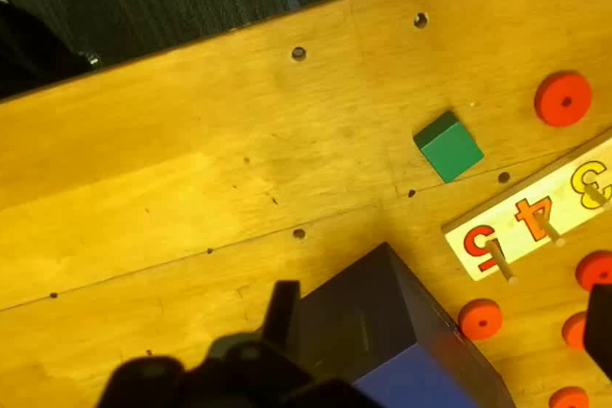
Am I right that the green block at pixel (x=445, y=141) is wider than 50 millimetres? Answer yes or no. No.
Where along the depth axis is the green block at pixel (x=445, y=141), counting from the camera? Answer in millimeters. About 356 millimetres.
